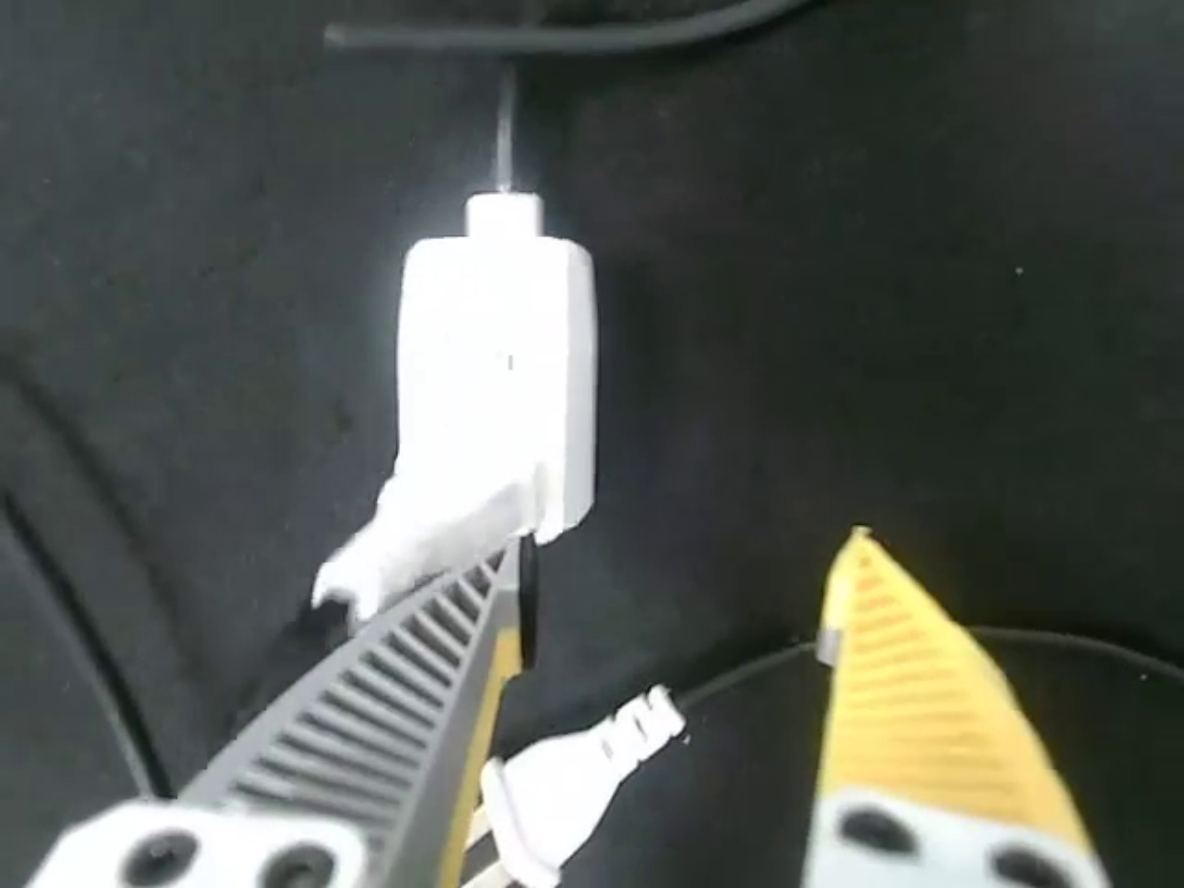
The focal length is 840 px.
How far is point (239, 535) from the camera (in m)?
0.167
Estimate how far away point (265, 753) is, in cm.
8.5
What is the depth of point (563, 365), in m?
0.136
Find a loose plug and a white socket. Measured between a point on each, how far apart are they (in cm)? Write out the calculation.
Loose plug: at (576, 787), depth ≈ 15.5 cm
White socket: at (502, 389), depth ≈ 13.7 cm
Offset in the image plane ≈ 7.3 cm
Depth offset = 15.5 - 13.7 = 1.8 cm
Total distance = √(offset in the image plane² + depth offset²) = √(7.3² + 1.8²) = 7.5 cm
